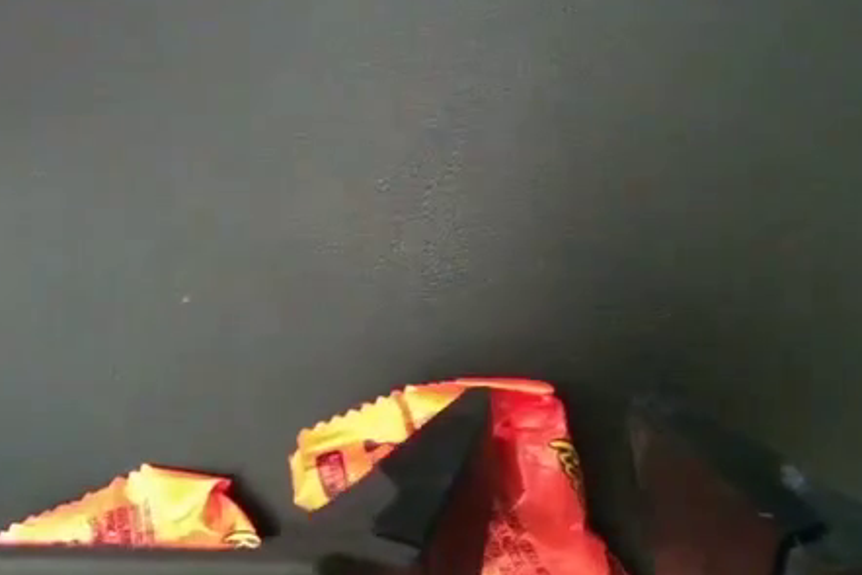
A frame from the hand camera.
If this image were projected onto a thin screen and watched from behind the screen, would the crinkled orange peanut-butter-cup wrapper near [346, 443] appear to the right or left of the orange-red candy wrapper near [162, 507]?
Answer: left
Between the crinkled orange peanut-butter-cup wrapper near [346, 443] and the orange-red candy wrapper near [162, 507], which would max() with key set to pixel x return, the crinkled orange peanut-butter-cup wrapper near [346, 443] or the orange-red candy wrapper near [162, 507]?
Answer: the crinkled orange peanut-butter-cup wrapper
